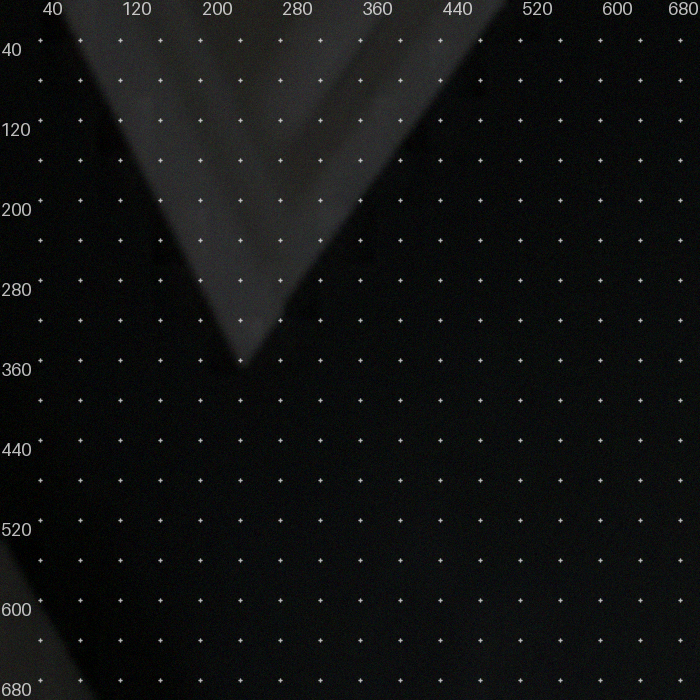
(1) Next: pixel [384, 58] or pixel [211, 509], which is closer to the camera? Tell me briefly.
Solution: Closer: pixel [384, 58]
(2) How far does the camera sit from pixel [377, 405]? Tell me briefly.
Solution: Depth: 19 centimetres.
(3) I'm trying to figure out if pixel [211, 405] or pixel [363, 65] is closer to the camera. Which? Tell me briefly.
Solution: Pixel [363, 65], it seems.
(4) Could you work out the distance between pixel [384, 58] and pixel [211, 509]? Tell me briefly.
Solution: Around 8 centimetres.
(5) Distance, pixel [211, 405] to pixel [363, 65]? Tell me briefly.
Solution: Somewhere around 7 centimetres.
